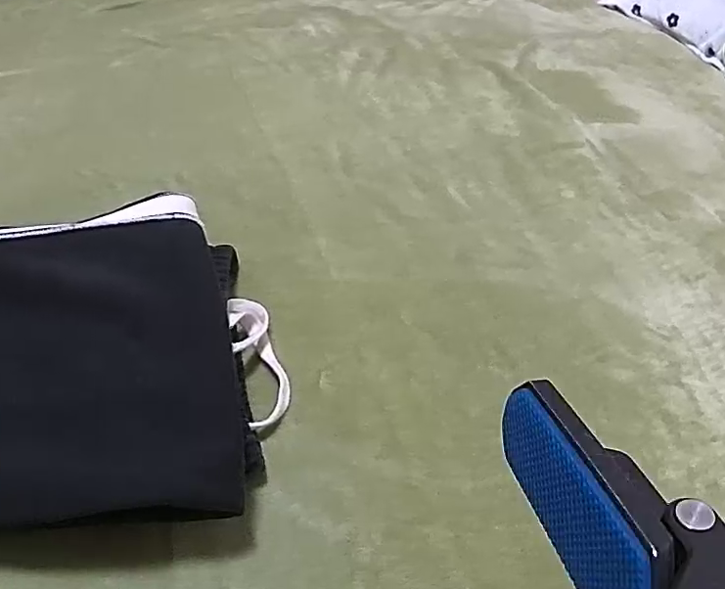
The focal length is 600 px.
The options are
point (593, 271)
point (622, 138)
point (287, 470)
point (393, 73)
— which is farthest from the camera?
point (393, 73)

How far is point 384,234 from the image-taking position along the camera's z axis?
48.6cm

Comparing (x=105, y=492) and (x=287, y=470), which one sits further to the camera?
(x=287, y=470)

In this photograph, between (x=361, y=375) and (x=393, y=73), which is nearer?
(x=361, y=375)

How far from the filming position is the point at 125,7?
870 millimetres

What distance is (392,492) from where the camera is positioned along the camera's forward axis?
326 millimetres

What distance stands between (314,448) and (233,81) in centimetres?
50.6

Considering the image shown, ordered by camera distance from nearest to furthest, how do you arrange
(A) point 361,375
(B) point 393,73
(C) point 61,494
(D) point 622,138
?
1. (C) point 61,494
2. (A) point 361,375
3. (D) point 622,138
4. (B) point 393,73

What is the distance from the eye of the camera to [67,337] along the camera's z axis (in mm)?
329

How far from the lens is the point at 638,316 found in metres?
0.42

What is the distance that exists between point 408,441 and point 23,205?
1.362 ft

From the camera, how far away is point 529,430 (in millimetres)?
112

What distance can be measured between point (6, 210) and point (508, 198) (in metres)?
0.47

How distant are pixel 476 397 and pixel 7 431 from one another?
0.910 feet

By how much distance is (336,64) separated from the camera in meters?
0.72

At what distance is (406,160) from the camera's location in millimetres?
569

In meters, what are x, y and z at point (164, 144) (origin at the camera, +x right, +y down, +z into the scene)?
(-0.202, -0.154, 0.583)

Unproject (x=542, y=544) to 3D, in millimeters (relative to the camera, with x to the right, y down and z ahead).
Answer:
(104, 139, 306)

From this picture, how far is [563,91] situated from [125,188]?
0.52 m

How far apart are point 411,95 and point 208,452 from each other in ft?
1.63

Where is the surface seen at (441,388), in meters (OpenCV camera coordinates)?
(0.051, 0.060, 0.378)

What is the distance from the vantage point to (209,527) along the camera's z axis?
12.04 inches

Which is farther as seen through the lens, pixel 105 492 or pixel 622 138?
pixel 622 138
